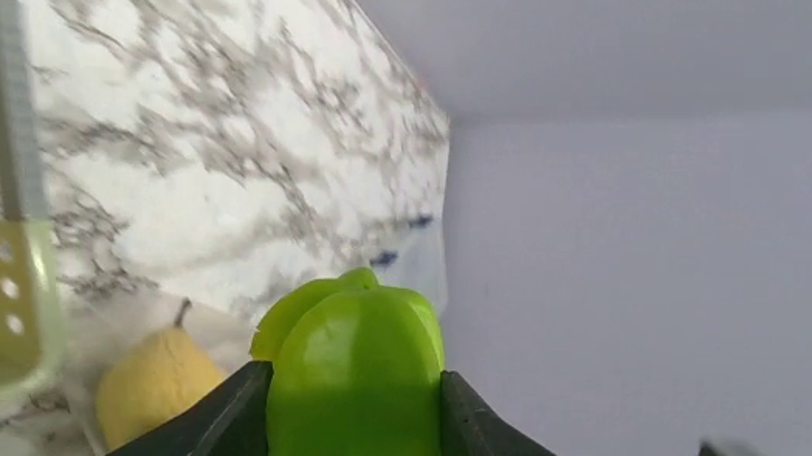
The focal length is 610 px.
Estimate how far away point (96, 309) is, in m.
0.362
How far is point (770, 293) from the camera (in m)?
0.773
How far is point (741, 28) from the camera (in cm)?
60.4
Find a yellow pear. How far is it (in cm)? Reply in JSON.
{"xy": [166, 374], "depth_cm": 34.1}
